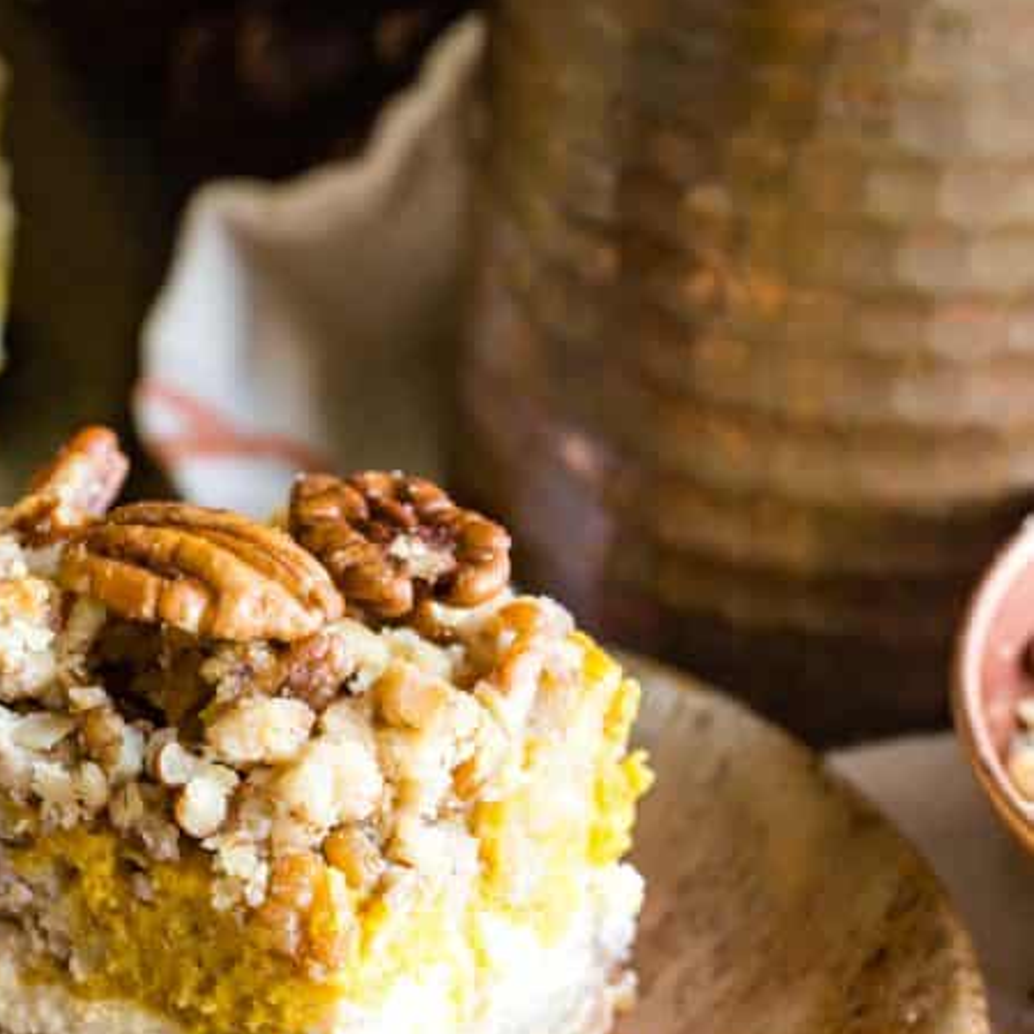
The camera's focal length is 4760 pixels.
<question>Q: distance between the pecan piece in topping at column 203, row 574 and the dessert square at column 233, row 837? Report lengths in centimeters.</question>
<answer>2.6 cm</answer>
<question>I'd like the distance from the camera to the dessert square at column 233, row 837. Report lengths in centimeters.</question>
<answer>47.0 cm</answer>
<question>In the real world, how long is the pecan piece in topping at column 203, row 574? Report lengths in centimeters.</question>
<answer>2.8 cm</answer>
